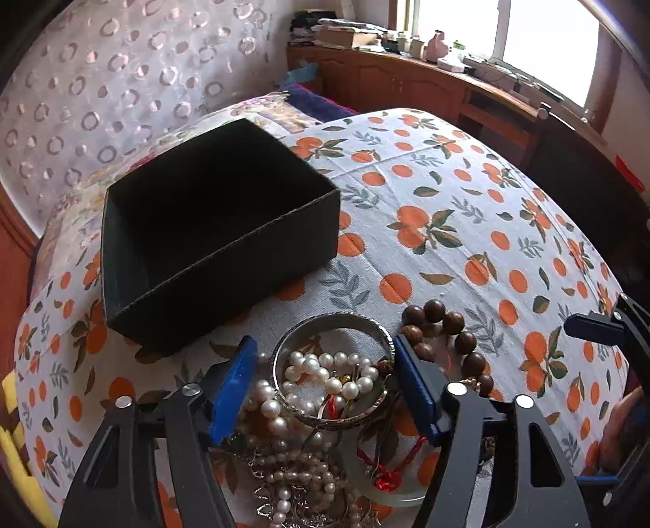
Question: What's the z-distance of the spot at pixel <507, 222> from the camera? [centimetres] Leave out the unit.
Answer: 18.4

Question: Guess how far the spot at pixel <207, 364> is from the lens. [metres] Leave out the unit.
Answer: 0.124

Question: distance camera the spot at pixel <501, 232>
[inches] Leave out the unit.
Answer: 7.0

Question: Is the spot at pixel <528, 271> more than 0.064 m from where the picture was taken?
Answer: Yes

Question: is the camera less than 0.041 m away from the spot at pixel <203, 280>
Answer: No

